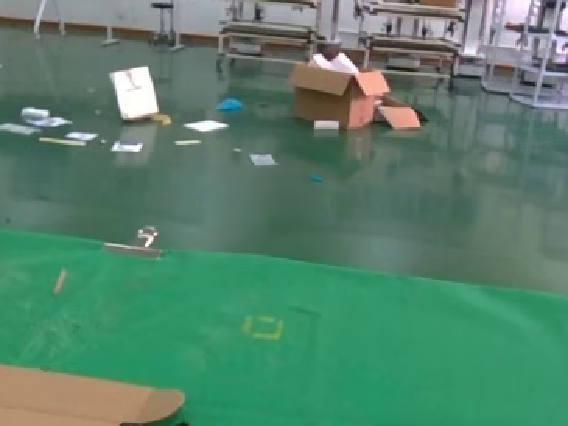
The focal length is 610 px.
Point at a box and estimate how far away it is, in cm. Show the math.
Location: (327, 95)
Edge pixels: (294, 92), (375, 101)
Size in the image = sqrt((375 - 294)^2 + (101 - 92)^2) = 81 px
Physical size ≈ 57.4 cm
Distance = focal length * physical size / size in the image = 610 * 57.4 / 81 = 432.3 cm
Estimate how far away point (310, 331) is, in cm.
63.1
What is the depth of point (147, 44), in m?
5.352
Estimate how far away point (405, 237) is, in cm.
249.4
